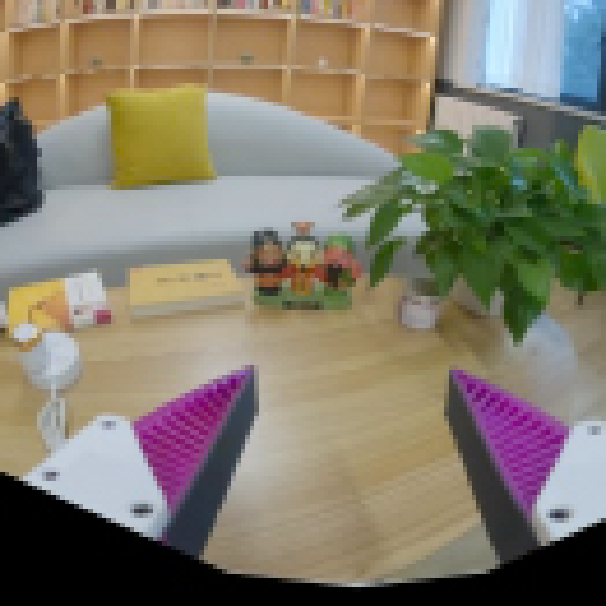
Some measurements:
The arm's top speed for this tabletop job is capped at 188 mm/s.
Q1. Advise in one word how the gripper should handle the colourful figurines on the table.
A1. Gently

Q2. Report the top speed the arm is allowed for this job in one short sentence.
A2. The arm's top speed is capped at 188 mm/s.

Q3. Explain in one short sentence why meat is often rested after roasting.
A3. Resting lets the juices settle back through the meat so it stays moist when cut.

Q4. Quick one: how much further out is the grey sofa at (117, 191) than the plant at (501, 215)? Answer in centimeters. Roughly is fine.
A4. 75 cm

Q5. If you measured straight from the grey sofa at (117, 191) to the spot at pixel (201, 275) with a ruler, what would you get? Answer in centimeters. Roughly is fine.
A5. 77 cm

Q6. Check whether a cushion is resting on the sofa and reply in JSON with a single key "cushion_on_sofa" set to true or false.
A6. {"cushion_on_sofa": true}

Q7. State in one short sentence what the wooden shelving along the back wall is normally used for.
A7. It is normally used for storing and displaying books.

